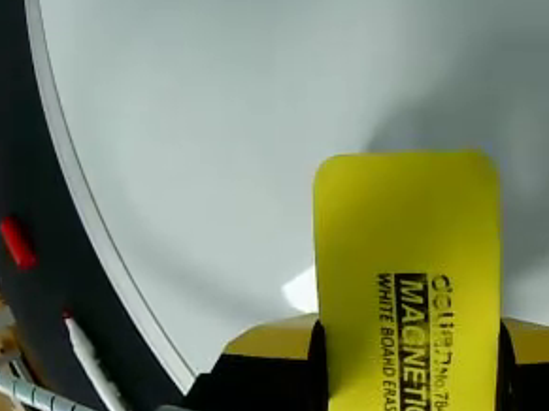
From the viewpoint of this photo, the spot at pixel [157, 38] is 18.1 centimetres away.
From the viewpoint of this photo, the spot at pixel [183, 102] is 17.8 centimetres away.
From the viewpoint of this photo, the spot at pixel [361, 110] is 14.7 centimetres away.
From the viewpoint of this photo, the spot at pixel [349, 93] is 14.8 centimetres away.
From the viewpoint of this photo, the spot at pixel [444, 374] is 8.4 centimetres away.
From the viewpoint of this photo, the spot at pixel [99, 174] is 20.6 centimetres away.
